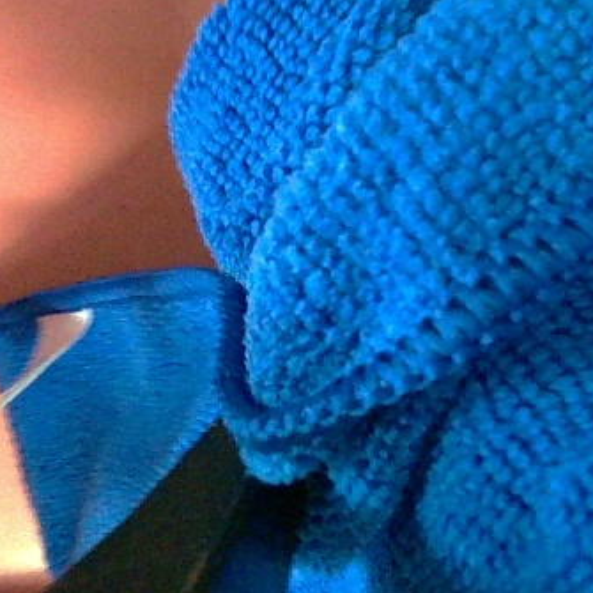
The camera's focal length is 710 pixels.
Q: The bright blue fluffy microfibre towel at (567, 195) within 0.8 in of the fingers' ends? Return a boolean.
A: false
